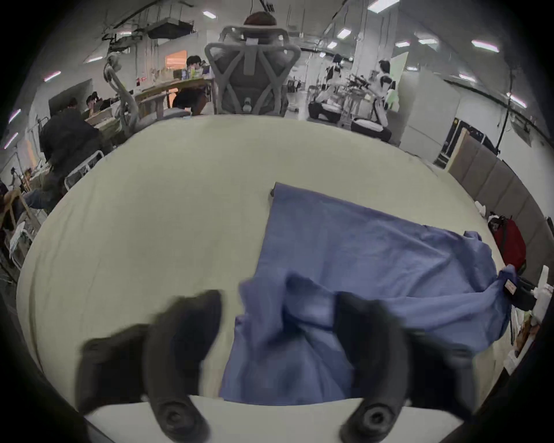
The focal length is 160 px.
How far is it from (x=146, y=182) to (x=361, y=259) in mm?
446

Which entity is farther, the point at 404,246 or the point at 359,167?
the point at 359,167

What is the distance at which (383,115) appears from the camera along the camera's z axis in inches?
79.18

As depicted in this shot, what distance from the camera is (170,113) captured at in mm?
933

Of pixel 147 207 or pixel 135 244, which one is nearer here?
pixel 135 244

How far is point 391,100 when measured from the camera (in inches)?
79.89

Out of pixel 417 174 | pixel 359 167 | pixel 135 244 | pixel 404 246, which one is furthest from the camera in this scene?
pixel 417 174

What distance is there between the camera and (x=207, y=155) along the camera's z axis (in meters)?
0.377

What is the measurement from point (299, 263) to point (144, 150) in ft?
2.029

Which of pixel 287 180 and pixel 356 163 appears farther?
pixel 356 163

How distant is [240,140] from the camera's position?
460mm

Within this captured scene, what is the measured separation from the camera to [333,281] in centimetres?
18.1

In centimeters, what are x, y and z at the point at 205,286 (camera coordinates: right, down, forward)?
(-8.2, 7.3, 16.5)

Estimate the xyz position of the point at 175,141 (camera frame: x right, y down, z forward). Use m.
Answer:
(-0.359, -0.283, 0.459)

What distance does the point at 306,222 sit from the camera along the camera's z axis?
0.237 m

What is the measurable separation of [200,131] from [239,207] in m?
0.478

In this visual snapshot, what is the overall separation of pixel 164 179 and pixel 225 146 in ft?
0.662

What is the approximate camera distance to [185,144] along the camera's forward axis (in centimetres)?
43.5

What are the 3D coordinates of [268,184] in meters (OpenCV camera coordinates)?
(-0.017, -0.071, 0.305)

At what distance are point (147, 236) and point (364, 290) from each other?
1.020ft

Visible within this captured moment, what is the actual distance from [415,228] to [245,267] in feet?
1.018

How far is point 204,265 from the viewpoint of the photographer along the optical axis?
183 millimetres

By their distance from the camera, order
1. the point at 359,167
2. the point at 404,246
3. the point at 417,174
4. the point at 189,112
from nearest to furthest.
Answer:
the point at 404,246
the point at 359,167
the point at 417,174
the point at 189,112
